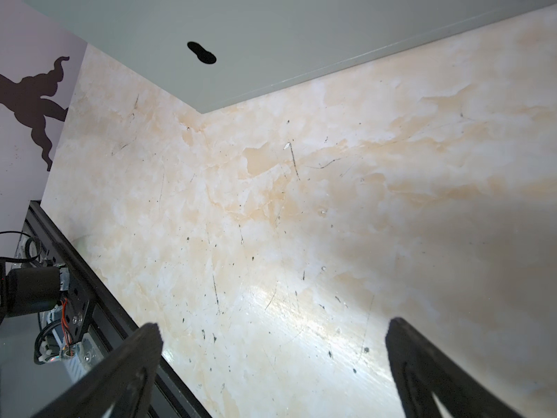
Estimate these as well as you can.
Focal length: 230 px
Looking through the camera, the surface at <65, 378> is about 0.347 metres away.
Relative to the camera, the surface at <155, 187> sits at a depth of 0.298 metres.
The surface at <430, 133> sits 0.153 metres from the camera.
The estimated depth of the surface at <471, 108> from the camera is 0.144 metres.
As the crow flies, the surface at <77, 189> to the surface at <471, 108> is 0.559 metres.
